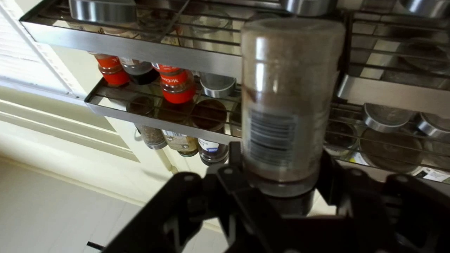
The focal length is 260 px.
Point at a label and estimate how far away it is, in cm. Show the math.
Position in the image: (270, 138)
Edge pixels: (248, 136), (294, 141)
Apparent size = √((294 − 248)² + (141 − 136)²) = 46 px
True size ≈ 2.2 cm
Depth = focal length × true size / apparent size = 260 × 2.2 / 46 = 12.4 cm
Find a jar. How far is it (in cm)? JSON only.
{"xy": [288, 95], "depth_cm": 11.0}
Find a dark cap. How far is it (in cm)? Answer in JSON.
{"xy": [295, 206], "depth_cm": 13.4}
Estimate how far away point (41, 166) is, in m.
1.435
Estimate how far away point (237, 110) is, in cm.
34.6
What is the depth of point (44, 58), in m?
0.620
